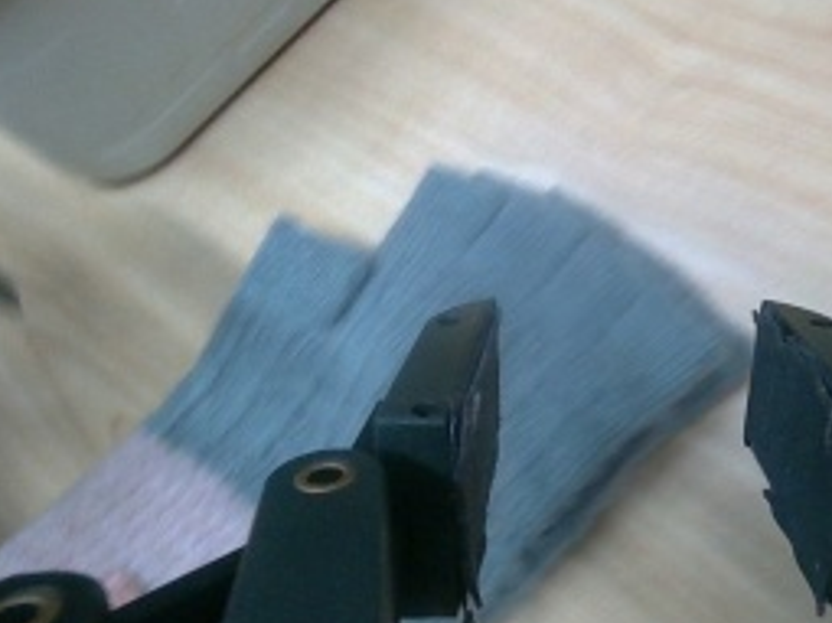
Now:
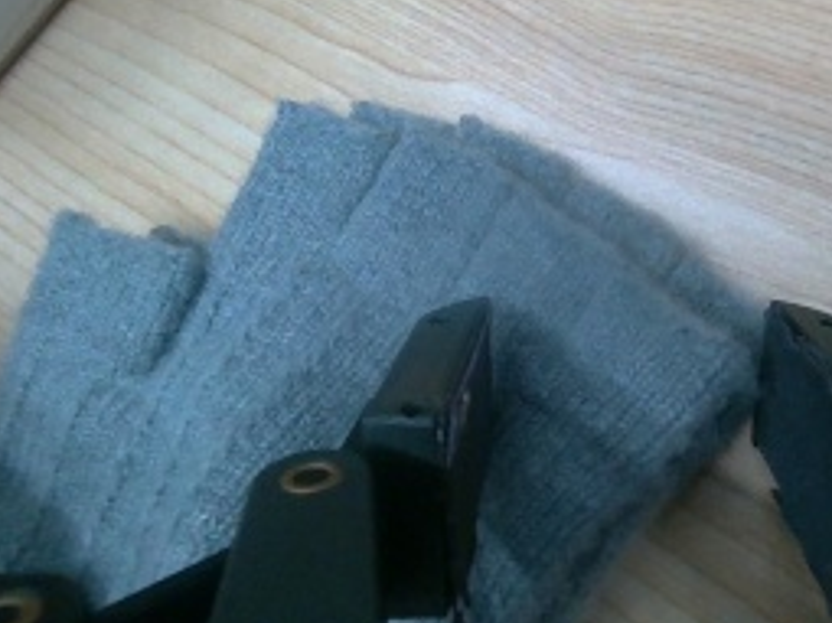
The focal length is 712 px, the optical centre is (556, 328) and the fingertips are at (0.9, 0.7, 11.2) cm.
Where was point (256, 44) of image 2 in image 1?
[389, 128]
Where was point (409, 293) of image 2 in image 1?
[512, 290]
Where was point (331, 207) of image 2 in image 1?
[462, 234]
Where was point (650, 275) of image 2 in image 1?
[676, 291]
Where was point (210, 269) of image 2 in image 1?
[379, 264]
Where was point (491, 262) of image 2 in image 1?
[567, 276]
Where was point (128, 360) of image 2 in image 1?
[322, 315]
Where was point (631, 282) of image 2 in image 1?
[661, 293]
